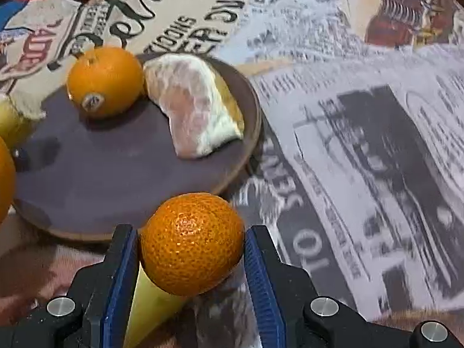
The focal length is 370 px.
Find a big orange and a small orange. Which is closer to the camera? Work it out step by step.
Big orange: pixel (106, 80), depth ≈ 27.1 cm
Small orange: pixel (190, 241), depth ≈ 10.9 cm
Depths: 10.9 < 27.1
Closer to the camera: small orange
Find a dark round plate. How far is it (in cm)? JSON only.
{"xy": [86, 178], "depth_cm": 25.3}
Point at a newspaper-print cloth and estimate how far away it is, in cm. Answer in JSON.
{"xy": [398, 175], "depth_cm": 21.6}
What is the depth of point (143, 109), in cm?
29.9
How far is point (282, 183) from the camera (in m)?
0.220
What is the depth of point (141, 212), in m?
0.216
